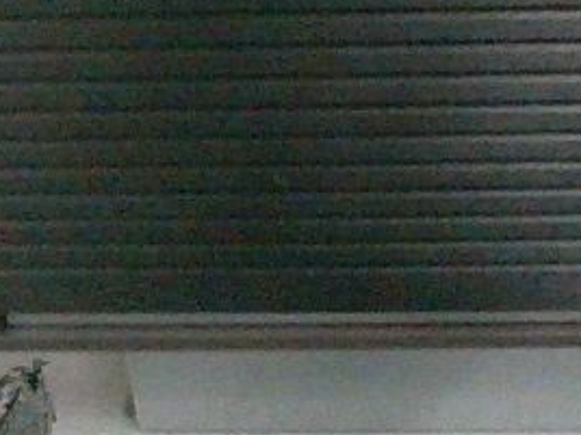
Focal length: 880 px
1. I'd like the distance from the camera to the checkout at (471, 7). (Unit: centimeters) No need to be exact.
Approx. 54 centimeters
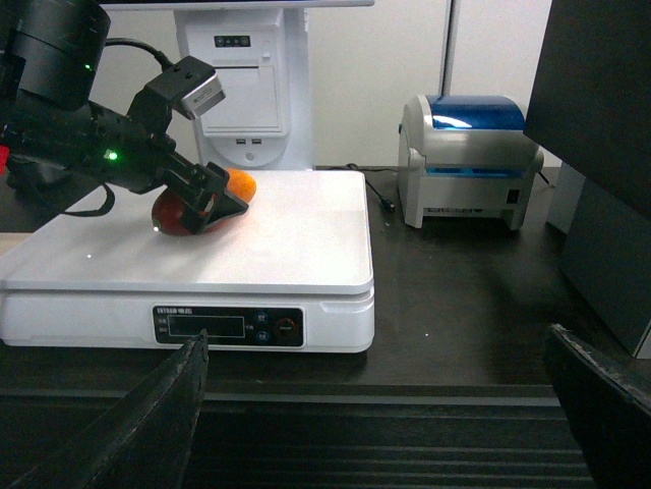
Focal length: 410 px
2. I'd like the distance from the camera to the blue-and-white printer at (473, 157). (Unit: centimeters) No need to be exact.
Approx. 56 centimeters
